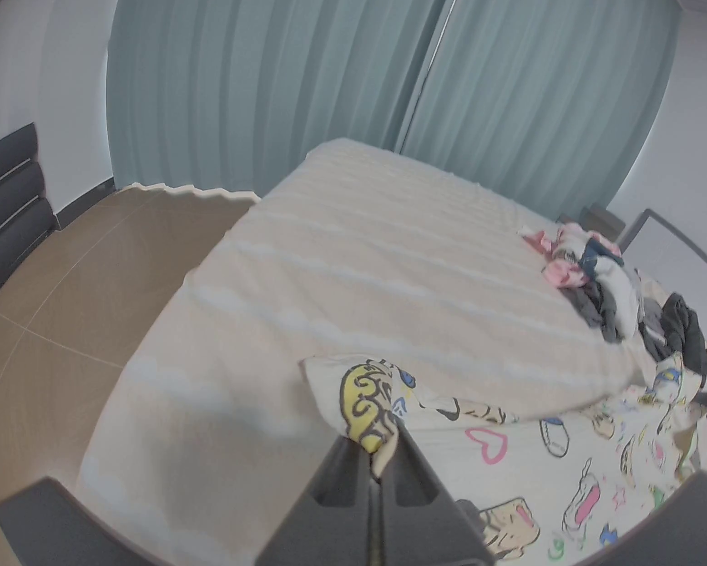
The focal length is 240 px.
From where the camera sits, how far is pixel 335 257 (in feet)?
0.849

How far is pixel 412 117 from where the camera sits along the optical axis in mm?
966

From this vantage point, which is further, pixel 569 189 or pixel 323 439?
pixel 569 189

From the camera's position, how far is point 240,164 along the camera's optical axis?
3.776 ft

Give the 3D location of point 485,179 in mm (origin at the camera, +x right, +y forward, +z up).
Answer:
(741, 1165, 598)

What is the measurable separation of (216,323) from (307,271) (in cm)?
9.7

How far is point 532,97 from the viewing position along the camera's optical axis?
0.819 m

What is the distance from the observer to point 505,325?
0.233m

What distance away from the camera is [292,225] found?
29.2 centimetres

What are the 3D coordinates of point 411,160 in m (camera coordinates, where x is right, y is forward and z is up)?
(0.228, 0.893, 0.503)

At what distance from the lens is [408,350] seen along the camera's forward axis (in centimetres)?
18.3

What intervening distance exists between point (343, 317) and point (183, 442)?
0.142 m

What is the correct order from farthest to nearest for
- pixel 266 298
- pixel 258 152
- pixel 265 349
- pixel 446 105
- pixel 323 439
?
pixel 258 152 → pixel 446 105 → pixel 266 298 → pixel 265 349 → pixel 323 439

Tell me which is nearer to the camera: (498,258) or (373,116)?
(498,258)

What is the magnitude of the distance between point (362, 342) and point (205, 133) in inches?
55.73

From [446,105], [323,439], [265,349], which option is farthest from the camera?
[446,105]

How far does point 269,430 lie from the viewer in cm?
11.9

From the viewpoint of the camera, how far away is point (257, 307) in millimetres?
185

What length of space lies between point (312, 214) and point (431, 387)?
0.267 metres

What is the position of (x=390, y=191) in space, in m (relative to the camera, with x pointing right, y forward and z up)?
(0.077, 0.489, 0.199)

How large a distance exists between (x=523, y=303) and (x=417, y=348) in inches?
8.19

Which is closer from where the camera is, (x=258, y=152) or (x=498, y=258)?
(x=498, y=258)

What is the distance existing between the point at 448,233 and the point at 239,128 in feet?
3.938
